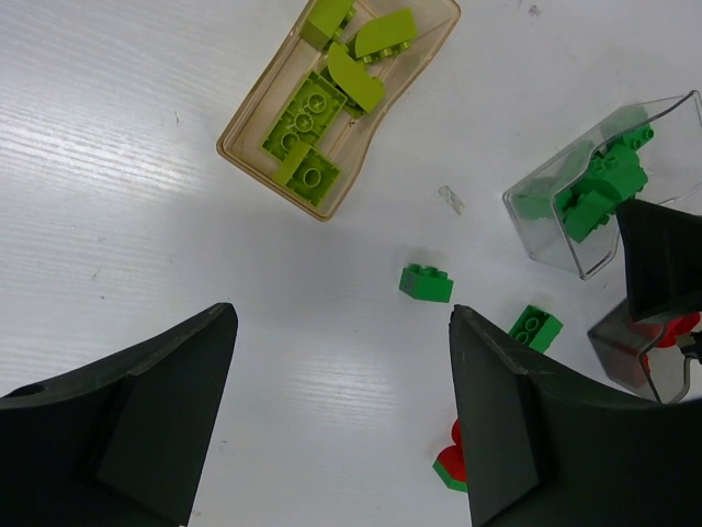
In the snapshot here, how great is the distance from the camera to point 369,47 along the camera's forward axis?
284 millimetres

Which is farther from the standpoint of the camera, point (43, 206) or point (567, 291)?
point (567, 291)

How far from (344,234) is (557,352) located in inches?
10.28

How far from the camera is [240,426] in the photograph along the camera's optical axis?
1.149 feet

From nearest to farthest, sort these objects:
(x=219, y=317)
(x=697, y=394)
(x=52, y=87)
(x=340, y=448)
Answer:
(x=219, y=317)
(x=52, y=87)
(x=340, y=448)
(x=697, y=394)

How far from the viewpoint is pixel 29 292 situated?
0.284 metres

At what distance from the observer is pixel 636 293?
0.779 ft

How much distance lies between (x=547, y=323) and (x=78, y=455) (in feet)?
1.272

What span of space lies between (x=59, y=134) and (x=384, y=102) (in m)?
0.211

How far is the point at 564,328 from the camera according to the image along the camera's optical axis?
43.4cm

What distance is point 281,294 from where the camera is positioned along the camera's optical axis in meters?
0.337

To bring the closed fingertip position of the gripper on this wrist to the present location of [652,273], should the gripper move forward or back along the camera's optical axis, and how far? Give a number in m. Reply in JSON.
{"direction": "forward", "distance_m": 0.087}

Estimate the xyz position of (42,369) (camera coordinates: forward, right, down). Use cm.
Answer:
(29.6, -21.5, 7.1)

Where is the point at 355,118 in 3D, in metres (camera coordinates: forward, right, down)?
(0.321, 0.004, -0.111)

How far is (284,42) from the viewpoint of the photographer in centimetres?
29.9

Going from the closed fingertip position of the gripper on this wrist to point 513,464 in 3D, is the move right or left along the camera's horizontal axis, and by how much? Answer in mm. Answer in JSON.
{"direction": "right", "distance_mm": 37}

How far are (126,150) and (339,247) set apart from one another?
0.539 feet

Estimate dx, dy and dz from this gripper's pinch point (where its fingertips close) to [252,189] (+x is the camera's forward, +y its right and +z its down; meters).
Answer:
(0.165, -0.066, -0.074)

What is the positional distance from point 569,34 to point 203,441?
0.418m

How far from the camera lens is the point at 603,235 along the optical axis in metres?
0.420

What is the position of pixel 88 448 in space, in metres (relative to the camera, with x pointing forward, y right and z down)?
(0.070, -0.043, 0.030)

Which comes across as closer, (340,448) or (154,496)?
(154,496)

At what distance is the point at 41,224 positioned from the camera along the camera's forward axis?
10.96 inches

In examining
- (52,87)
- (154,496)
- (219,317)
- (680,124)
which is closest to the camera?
(154,496)

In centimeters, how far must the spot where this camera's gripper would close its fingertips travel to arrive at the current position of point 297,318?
20.1

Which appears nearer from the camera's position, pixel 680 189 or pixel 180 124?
pixel 180 124

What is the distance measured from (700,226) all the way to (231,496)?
0.380m
